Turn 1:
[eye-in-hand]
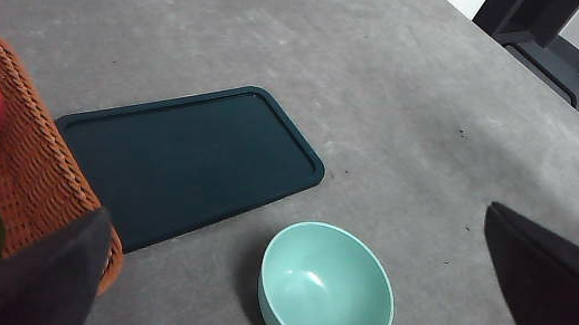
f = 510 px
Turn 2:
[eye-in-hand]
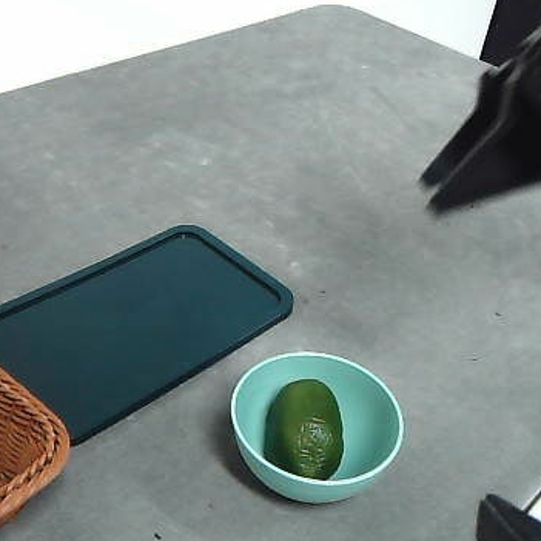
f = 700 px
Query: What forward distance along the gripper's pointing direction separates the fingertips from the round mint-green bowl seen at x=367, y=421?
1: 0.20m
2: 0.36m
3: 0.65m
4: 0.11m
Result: 2
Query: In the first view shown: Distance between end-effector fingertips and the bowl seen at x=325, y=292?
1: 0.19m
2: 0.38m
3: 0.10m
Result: 2
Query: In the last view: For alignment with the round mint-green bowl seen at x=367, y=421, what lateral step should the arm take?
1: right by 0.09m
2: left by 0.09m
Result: 1
